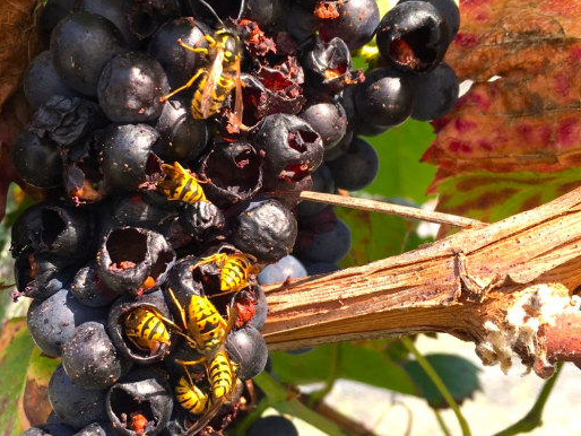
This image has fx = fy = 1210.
- Can you estimate how wide the dark purple grape near <54, 233> actually is in centimetres? Return JSON.
- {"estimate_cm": 1.6}
- How much length does the wasp near <205, 323> have in centimetres? Return JSON.
- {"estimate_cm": 1.4}
- So how far away from us is the dark purple grape near <54, 233> in this picture in centimetres? Return JSON.
- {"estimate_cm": 23.7}
- Could you tell me how far apart the dried vine stem near <390, 209> and the dark purple grape near <54, 233> really are in centimetres? Return JSON.
- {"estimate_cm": 6.6}
